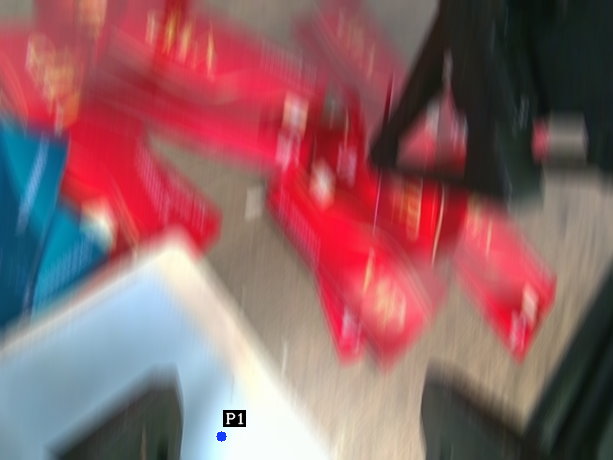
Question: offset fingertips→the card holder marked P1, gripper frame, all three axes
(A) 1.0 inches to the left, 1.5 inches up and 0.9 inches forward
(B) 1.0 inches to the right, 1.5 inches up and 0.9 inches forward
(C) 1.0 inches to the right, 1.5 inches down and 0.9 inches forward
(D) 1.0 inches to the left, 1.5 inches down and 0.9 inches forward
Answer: (D) 1.0 inches to the left, 1.5 inches down and 0.9 inches forward

